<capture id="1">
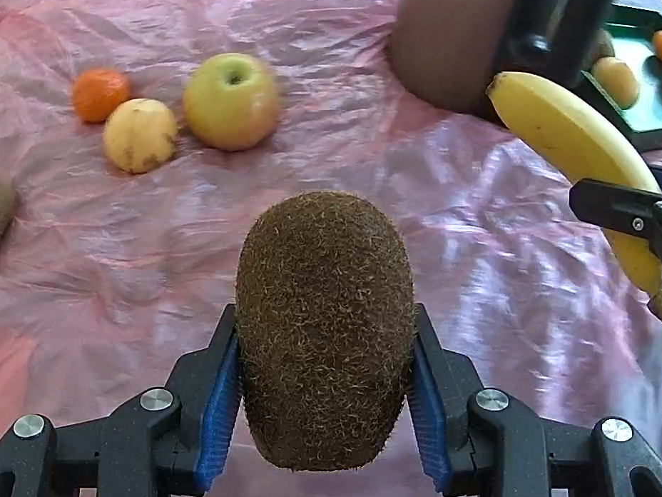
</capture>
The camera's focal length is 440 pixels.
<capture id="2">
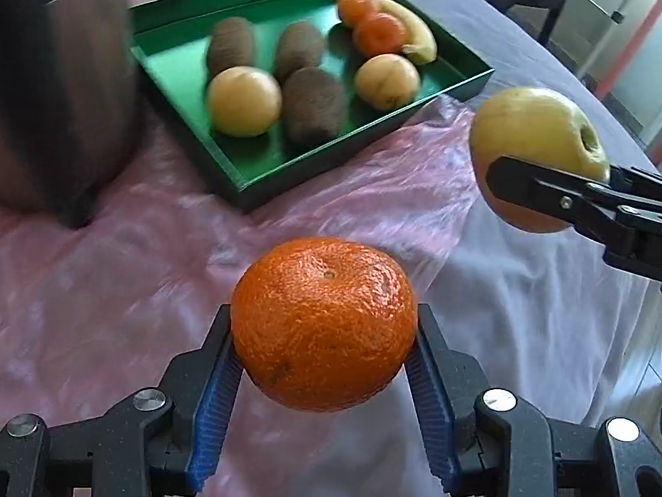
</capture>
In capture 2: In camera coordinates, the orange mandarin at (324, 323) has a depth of 8.9 centimetres.
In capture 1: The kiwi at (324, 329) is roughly 4.1 centimetres across.
